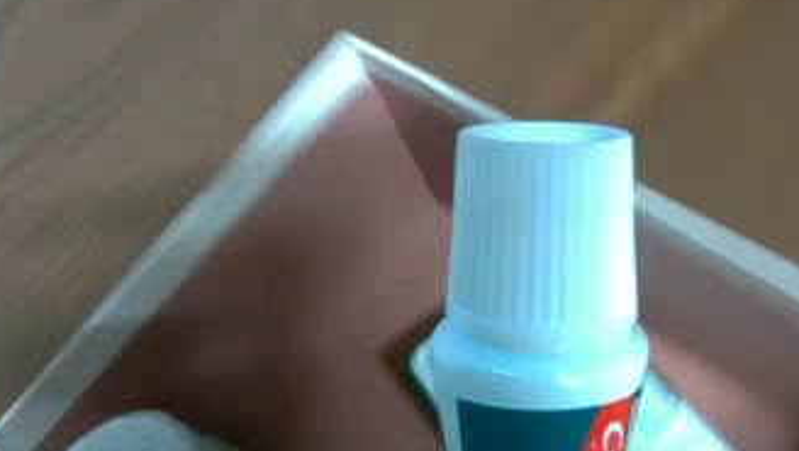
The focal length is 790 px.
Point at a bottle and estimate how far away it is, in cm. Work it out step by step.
Location: (537, 342)
Endpoints: (437, 394), (637, 394)
Apparent span = 637 - 437 = 200 px
True span ≈ 1.8 cm
Depth = focal length × true span / apparent span = 790 × 1.8 / 200 = 7.1 cm
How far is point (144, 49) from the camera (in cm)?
34.4
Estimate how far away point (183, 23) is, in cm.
34.6
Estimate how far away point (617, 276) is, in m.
0.068
